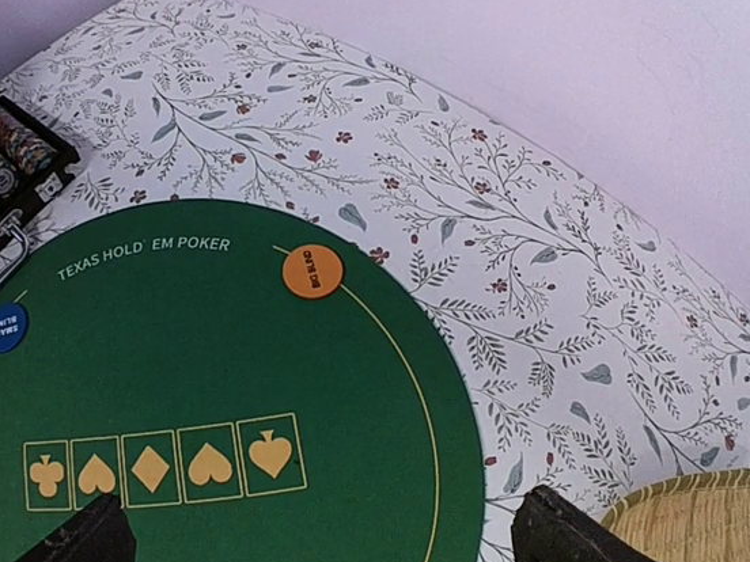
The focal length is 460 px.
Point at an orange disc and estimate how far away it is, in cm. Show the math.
Pixel: (313, 269)
Edge pixels: (283, 272), (343, 272)
Apparent size = 343 - 283 = 60 px
Physical size ~ 4.8 cm
Depth = focal length * physical size / apparent size = 460 * 4.8 / 60 = 36.8 cm
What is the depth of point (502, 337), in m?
0.35
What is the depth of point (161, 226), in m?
0.40
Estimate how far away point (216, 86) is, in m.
0.49
